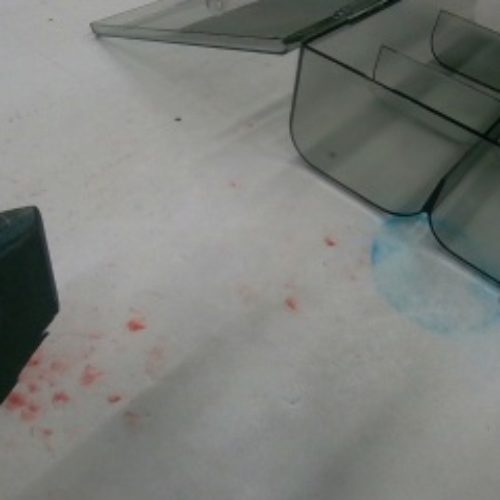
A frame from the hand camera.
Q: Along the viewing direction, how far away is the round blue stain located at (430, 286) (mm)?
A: 148 millimetres
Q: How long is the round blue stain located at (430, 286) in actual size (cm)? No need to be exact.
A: 5 centimetres
